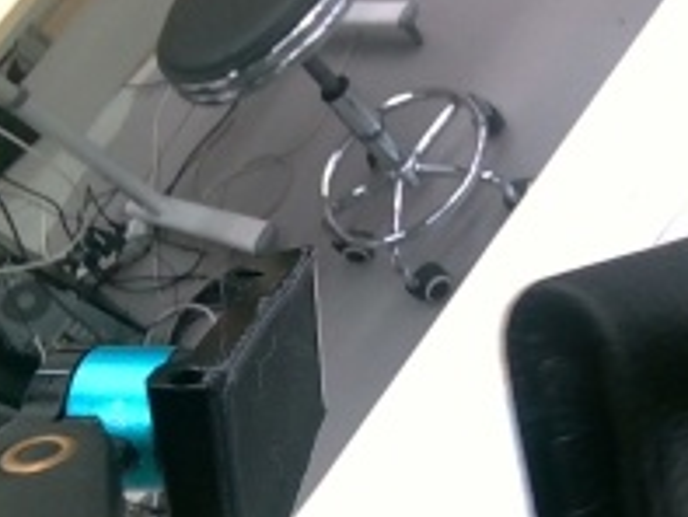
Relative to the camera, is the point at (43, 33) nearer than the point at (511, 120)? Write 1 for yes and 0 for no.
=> 0
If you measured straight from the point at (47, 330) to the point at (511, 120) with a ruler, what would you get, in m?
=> about 0.95 metres
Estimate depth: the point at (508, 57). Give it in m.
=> about 1.48 metres
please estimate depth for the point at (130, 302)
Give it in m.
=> about 1.74 metres
